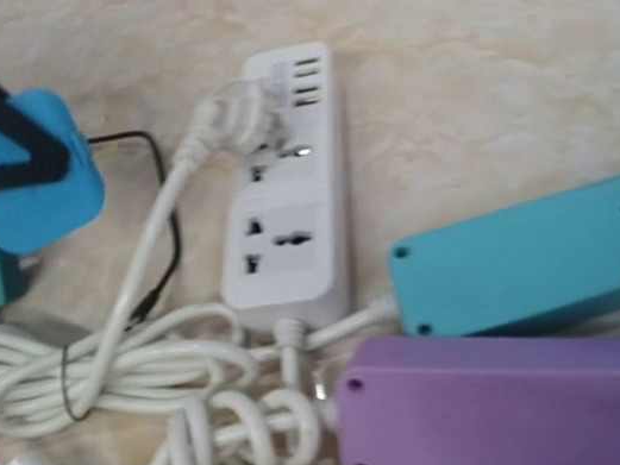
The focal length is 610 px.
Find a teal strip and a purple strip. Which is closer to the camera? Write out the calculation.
Teal strip: pixel (561, 250), depth: about 23.7 cm
Purple strip: pixel (537, 410), depth: about 19.9 cm
Depths: 19.9 < 23.7
Answer: purple strip
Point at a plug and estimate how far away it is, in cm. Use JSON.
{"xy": [233, 113], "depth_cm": 25.7}
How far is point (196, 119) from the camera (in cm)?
25.5
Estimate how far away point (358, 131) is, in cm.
32.4
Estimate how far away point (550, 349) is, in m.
0.211
